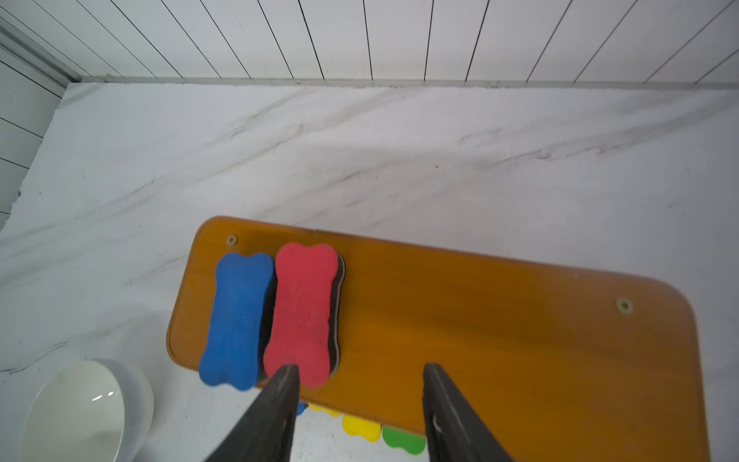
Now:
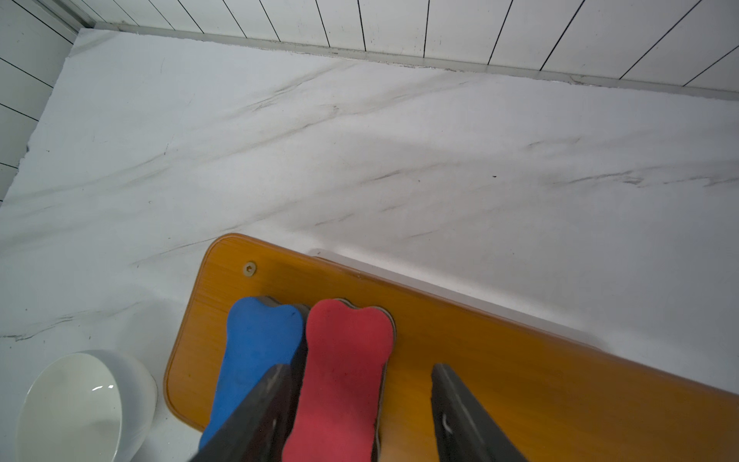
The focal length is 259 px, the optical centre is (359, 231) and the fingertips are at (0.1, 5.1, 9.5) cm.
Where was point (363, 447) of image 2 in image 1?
[322, 341]
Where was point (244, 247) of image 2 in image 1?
[227, 225]
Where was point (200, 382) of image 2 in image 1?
[197, 334]
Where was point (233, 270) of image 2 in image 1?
[218, 244]
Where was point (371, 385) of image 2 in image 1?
[325, 296]
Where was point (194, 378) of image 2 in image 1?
[191, 332]
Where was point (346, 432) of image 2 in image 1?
[310, 333]
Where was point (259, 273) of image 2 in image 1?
[239, 242]
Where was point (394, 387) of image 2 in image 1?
[347, 306]
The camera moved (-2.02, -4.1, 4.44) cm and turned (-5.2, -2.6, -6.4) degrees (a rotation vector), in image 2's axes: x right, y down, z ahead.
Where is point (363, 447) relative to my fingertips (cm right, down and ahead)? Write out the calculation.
In image 1: (322, 341)
Lens distortion: small
Corrected for the turn = (322, 341) rotated by (5.2, 2.6, 6.4) degrees = (325, 310)
Shift in y = 310 - 447 = -137 px
Pixels from centre = 310 - 231 = 79 px
Depth = (focal length * move down - pixels from centre * move ahead) / shift = (259 * (-4.1) - 79 * 4.44) / (-137) = (-1061.9 - 350.76) / (-137) = -1412.66 / (-137) = 10.3 cm
Right of the camera ~ 0.2 cm
Down from the camera ~ 8.0 cm
From the fingertips = (right, down, depth) - fingertips = (0.2, 8.0, 10.3) - (0.1, 5.1, 9.5) = (0.1, 2.9, 0.8) cm
Would closing now pinch that exact spot? no
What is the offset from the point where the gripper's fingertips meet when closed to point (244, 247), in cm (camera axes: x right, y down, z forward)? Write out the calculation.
In image 1: (227, 225)
Lens distortion: small
Corrected for the turn = (227, 225) rotated by (5.2, 2.6, 6.4) degrees = (243, 188)
Shift in y = 188 - 247 = -59 px
Pixels from centre = 188 - 231 = -43 px
Depth = (focal length * move down - pixels from centre * move ahead) / shift = (259 * (-4.1) - (-43) * 4.44) / (-59) = (-1061.9 - (-190.92)) / (-59) = -870.98 / (-59) = 14.8 cm
Right of the camera = (x - centre x) * depth / focal length = (244 - 359) * 14.8 / 259 = -6.6 cm
Down from the camera = (y - centre y) * depth / focal length = (247 - 231) * 14.8 / 259 = 0.9 cm
From the fingertips = (right, down, depth) - fingertips = (-6.6, 0.9, 14.8) - (0.1, 5.1, 9.5) = (-6.7, -4.2, 5.3) cm
Would closing now pinch that exact spot? no
